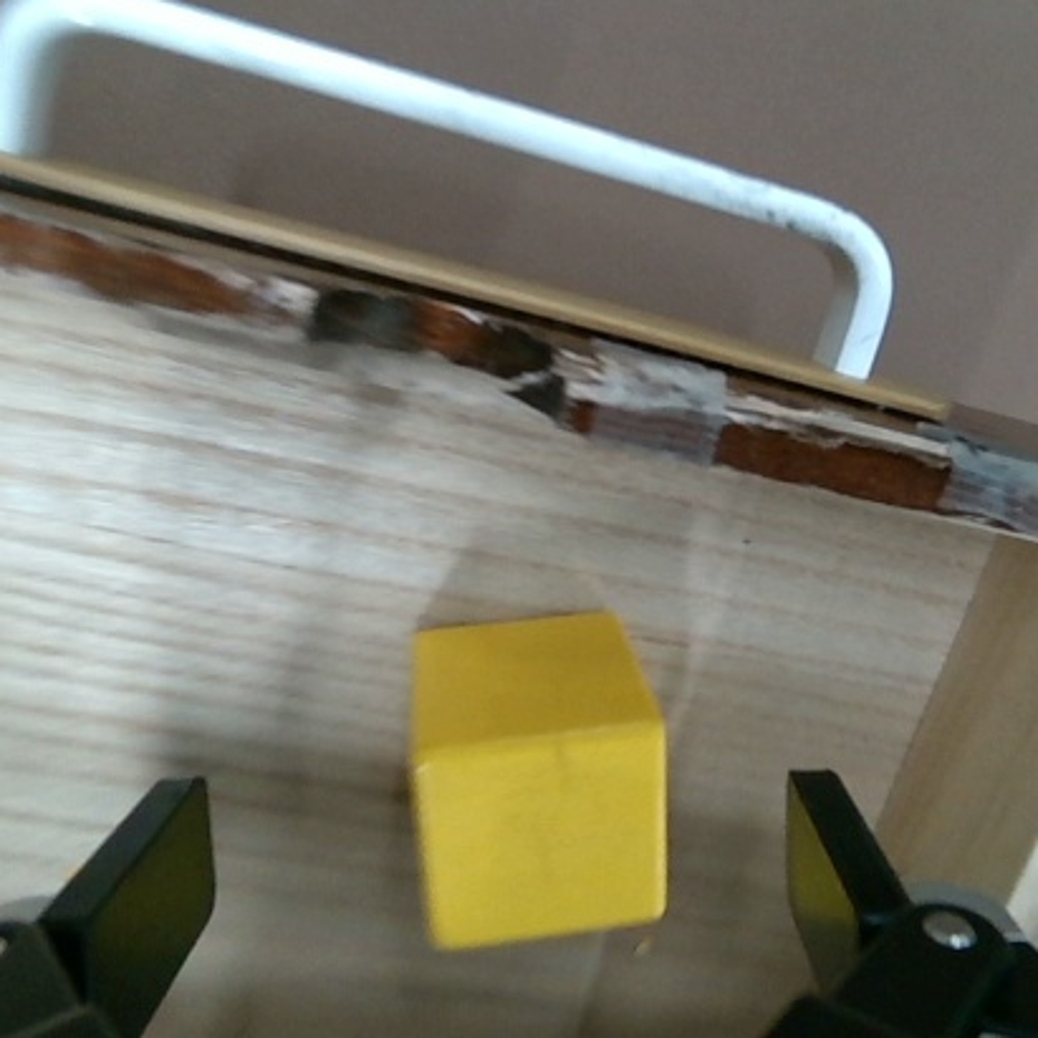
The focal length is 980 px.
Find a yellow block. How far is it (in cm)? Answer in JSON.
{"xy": [541, 741], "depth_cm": 18.5}
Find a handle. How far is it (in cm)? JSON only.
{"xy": [13, 64], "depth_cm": 15.6}
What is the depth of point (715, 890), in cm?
26.4
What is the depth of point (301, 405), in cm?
20.9
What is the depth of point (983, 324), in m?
0.349
